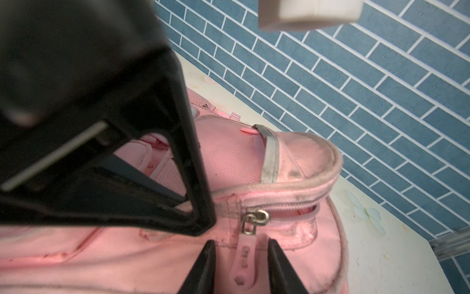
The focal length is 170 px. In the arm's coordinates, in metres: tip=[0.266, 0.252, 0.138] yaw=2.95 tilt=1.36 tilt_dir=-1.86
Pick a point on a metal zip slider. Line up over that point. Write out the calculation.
Metal zip slider: at (256, 216)
Where the gripper would land: (237, 248)
Offset right in the image ≈ 0.003 m
Offset up in the image ≈ 0.008 m
Image right, in the arm's axes = (cos(yaw), sin(yaw)) = (cos(2.95), sin(2.95)) = (-0.982, 0.190)
Image up, in the arm's axes = (-sin(yaw), cos(yaw)) = (-0.190, -0.982)
Move = offset right × image right + offset up × image up = 0.003 × (-0.982, 0.190) + 0.008 × (-0.190, -0.982) = (-0.004, -0.007) m
Goal = tip + move = (0.266, 0.252) + (-0.004, -0.007) = (0.262, 0.245) m
Length of the move = √((-0.004)² + (-0.007)²) = 0.008 m
Lined up before moving (within 0.02 m)? 0.008 < 0.02, so yes
